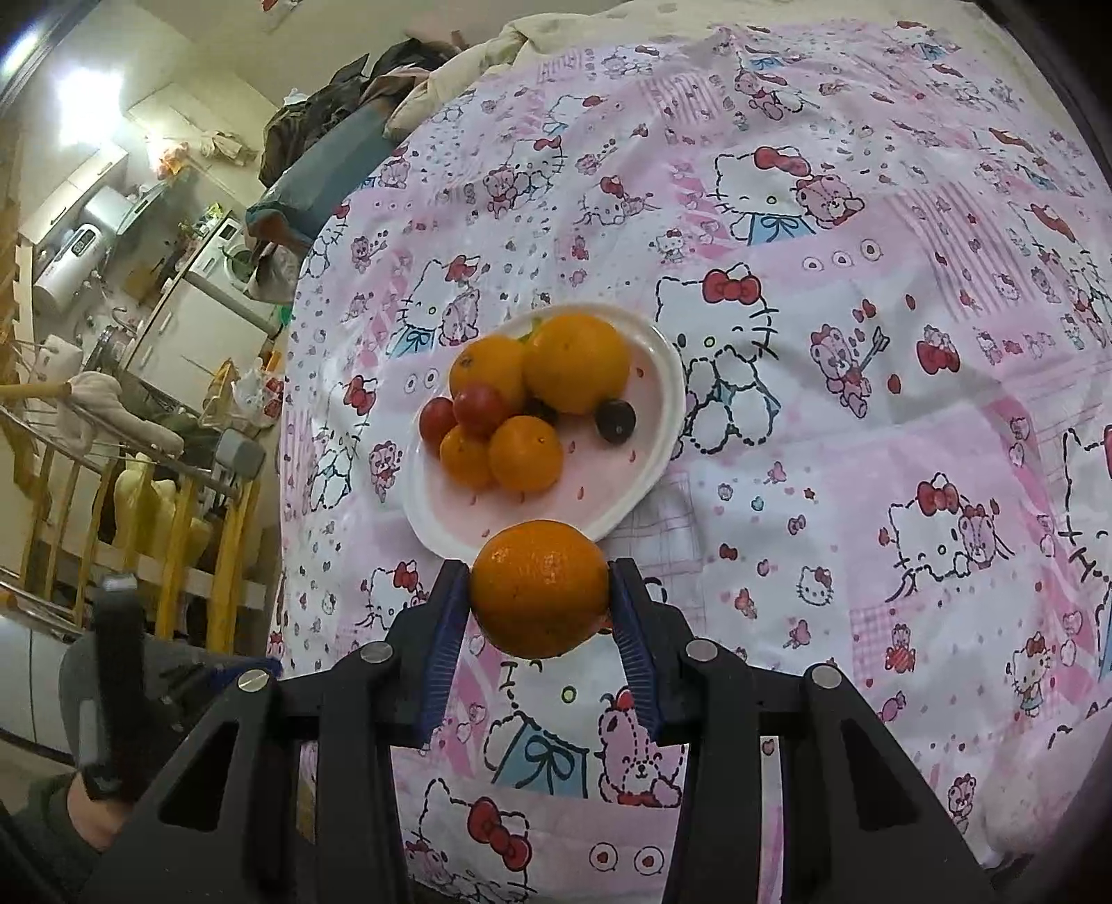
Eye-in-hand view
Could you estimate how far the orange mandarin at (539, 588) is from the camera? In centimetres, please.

Estimated at 10.9 centimetres.

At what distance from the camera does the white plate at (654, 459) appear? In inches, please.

8.3 inches, roughly.

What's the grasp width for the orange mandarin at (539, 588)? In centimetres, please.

Looks like 4.0 centimetres.

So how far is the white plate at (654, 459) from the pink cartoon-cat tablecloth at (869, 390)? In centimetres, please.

I get 12.9 centimetres.

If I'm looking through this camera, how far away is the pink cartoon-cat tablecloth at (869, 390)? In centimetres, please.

About 17.7 centimetres from the camera.

